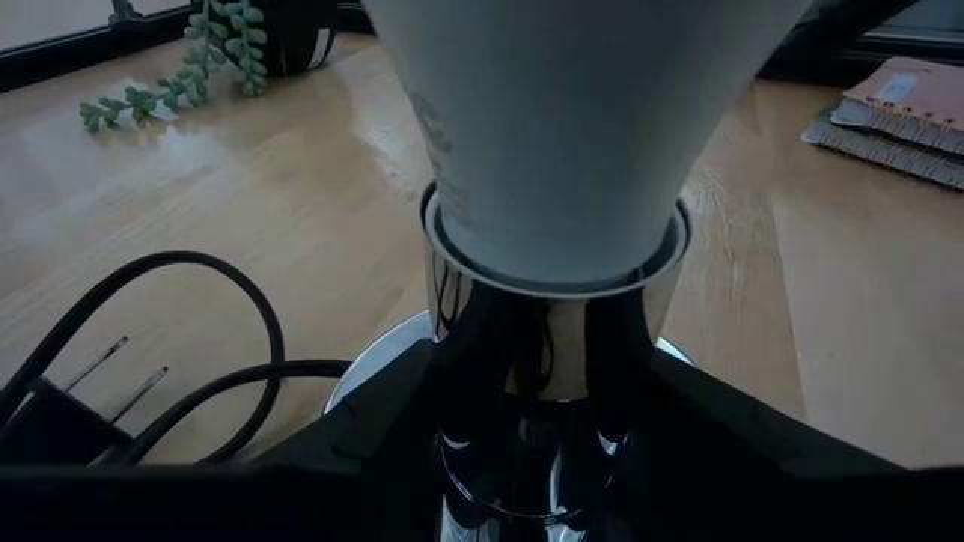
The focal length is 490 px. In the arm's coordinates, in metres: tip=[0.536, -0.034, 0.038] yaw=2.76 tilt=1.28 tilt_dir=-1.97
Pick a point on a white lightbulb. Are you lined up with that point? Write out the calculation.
White lightbulb: pixel (574, 92)
Where the gripper would land, going straight down: (515, 457)
Offset right in the picture: about -0.005 m (as if seen from straight overhead; perspective puts the point's pixel right of the landing spot)
Offset up in the picture: about -0.028 m (as if seen from straight overhead; perspective puts the point's pixel above the landing spot)
Picture right, in the arm's axes = (cos(yaw), sin(yaw)) = (cos(2.76), sin(2.76)) = (-0.928, 0.372)
Picture up, in the arm's axes = (-sin(yaw), cos(yaw)) = (-0.372, -0.928)
Move = offset right * picture right + offset up * picture up = -0.005 * (-0.928, 0.372) + (-0.028) * (-0.372, -0.928) = (0.015, 0.024) m
Target = tip + move = (0.536, -0.034) + (0.015, 0.024) = (0.551, -0.010) m
Distance to move = sqrt(0.015^2 + 0.024^2) = 0.028 m
Lined up (within 0.02 m)? 0.028 >= 0.02, so no
